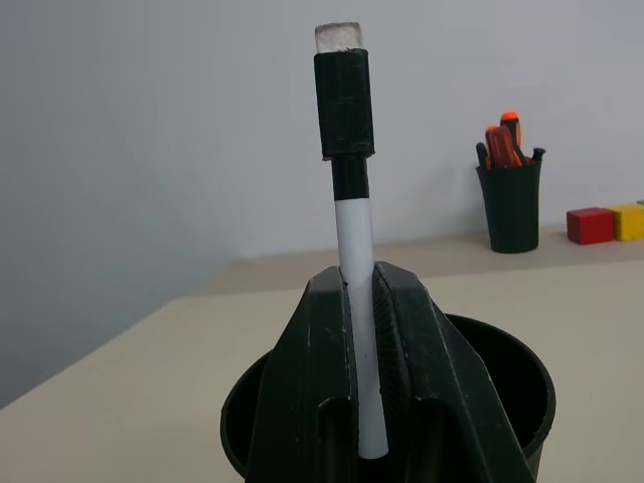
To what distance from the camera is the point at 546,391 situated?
0.095 meters

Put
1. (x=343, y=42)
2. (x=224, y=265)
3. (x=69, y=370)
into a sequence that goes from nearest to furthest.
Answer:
1. (x=343, y=42)
2. (x=69, y=370)
3. (x=224, y=265)

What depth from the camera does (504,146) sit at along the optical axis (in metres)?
0.518

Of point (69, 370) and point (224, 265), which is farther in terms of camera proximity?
point (224, 265)

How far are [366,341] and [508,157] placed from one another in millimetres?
499

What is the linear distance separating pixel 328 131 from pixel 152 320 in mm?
503

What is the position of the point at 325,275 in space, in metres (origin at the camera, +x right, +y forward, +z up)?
(0.001, 0.095, -0.008)

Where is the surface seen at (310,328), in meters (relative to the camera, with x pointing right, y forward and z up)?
(-0.002, 0.069, -0.015)

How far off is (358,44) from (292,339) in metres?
0.074

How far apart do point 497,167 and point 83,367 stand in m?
0.558

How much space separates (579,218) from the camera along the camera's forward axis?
1.752ft

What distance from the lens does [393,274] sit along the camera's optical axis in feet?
0.290

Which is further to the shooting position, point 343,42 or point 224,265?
point 224,265

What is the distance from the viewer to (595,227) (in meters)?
0.530

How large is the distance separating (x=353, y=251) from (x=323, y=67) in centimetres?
4.6

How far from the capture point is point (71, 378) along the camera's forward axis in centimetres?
40.3

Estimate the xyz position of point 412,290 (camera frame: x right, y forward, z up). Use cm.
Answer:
(1.7, 7.8, -0.9)

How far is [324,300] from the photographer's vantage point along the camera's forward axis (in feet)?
0.251

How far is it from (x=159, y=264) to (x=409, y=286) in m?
0.846

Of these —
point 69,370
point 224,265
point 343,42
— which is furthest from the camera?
point 224,265

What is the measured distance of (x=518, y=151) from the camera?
1.752 feet

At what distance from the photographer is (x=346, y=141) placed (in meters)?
0.098

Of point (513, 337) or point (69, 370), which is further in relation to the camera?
point (69, 370)
